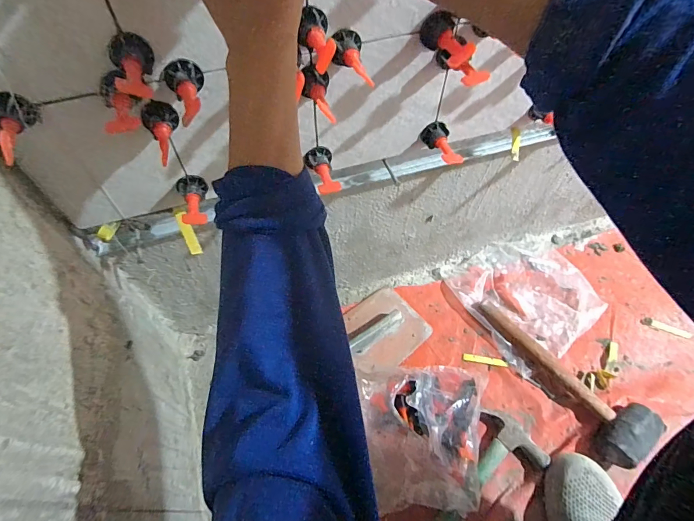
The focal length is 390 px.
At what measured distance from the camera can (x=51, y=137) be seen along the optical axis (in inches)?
13.10

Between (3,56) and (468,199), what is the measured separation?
61.4cm

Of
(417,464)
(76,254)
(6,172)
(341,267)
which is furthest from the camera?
(341,267)

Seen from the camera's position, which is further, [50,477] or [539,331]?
[539,331]

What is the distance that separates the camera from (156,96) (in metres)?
0.341

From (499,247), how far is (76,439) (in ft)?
2.578

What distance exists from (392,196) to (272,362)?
0.402 metres

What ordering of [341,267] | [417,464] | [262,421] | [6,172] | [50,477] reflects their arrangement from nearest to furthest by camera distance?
1. [262,421]
2. [50,477]
3. [6,172]
4. [417,464]
5. [341,267]

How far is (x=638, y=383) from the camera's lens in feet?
2.346

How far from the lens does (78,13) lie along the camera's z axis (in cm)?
27.3

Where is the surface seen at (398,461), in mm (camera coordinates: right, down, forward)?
(83, 327, 637)

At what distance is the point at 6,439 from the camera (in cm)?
25.5

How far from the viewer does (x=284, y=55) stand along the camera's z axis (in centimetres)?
24.5

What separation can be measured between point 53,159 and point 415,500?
23.86 inches

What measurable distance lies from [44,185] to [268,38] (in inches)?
11.22

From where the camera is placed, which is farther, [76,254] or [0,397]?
[76,254]

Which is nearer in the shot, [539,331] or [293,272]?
[293,272]

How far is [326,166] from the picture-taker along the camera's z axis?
441 millimetres

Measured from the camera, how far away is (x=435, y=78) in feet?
1.403

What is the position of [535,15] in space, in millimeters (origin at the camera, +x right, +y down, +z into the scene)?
(85, -110, 178)

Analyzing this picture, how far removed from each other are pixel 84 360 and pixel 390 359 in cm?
50.3

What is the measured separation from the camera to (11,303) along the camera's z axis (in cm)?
29.1

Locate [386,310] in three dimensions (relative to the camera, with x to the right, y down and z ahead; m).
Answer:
(0.080, 0.101, 0.786)
